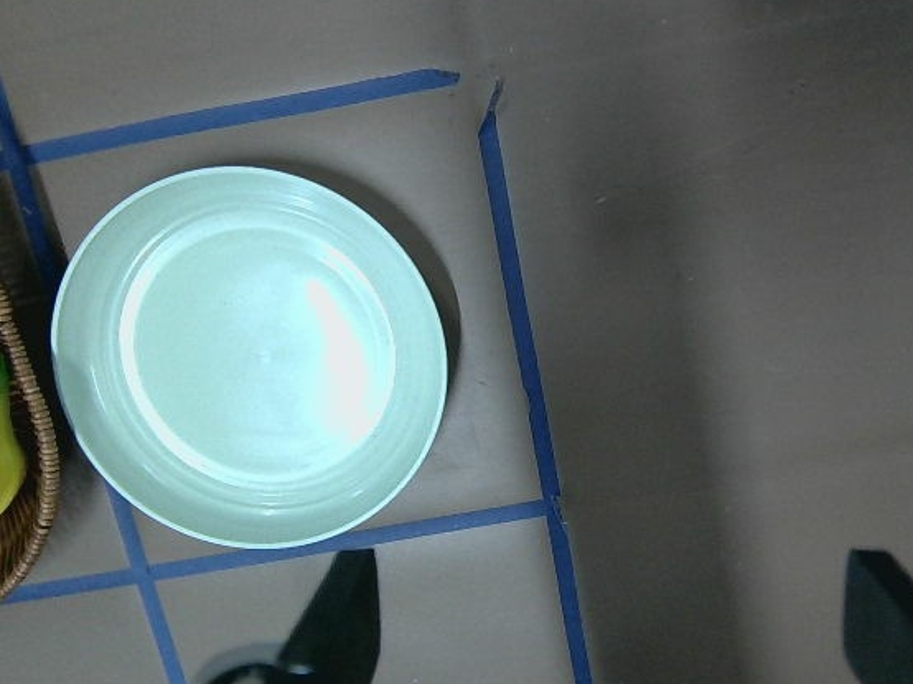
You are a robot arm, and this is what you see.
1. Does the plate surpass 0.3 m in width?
No
